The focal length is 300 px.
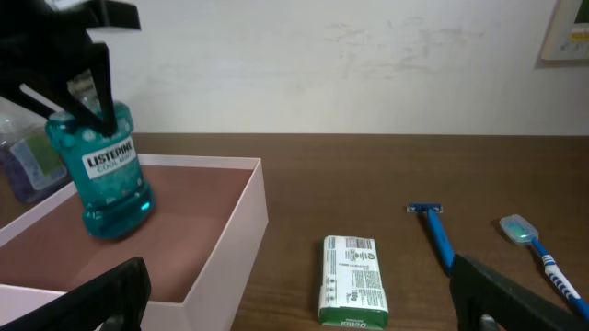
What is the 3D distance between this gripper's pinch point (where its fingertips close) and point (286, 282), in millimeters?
222

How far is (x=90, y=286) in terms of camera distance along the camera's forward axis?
0.238ft

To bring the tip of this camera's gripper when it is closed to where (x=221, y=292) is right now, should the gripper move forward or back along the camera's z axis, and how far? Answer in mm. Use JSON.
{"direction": "forward", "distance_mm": 140}

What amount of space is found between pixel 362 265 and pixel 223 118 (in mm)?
464

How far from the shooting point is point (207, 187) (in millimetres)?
370

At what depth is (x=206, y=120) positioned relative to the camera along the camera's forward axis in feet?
2.14

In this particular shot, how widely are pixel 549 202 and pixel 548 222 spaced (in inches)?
1.96

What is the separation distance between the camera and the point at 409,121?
1.952 feet

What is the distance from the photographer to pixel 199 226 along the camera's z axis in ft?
1.26

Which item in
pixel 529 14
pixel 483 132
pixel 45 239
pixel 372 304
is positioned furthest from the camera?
pixel 483 132

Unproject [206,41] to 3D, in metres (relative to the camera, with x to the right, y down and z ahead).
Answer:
(-0.163, -0.235, 0.569)

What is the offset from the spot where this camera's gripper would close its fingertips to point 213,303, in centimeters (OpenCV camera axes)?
(-5.8, 6.8, 12.4)

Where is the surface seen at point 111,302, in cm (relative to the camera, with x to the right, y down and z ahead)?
(-4.7, 3.6, 7.7)

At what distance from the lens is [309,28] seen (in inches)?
21.05

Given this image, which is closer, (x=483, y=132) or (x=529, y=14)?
(x=529, y=14)

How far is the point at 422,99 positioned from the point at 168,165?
0.47m

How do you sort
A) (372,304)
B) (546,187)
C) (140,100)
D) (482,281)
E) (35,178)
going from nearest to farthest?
(482,281) < (372,304) < (546,187) < (35,178) < (140,100)

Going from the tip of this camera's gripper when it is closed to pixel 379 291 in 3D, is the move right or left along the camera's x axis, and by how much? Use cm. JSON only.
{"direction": "right", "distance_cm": 7.5}

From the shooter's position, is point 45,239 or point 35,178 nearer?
point 45,239

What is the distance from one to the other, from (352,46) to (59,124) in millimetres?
459

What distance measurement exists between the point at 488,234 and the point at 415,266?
10.8 cm

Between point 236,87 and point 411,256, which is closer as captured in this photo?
point 411,256

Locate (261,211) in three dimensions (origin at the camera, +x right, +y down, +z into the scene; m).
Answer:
(-0.035, 0.055, 0.350)

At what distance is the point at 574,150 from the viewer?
0.52 m

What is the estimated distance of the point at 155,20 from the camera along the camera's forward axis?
562 millimetres

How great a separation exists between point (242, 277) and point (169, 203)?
6.55 inches

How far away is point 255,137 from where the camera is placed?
0.63 meters
